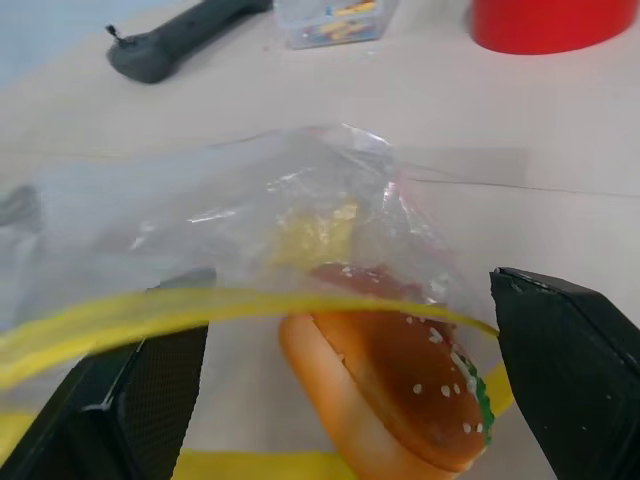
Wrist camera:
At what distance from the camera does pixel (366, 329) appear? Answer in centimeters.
roughly 11.0cm
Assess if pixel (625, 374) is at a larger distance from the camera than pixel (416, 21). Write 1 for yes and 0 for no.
0
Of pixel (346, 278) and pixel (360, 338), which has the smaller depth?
pixel (360, 338)
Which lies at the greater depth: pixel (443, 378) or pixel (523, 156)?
pixel (523, 156)
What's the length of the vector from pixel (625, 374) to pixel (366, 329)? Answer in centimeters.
roughly 6.1cm
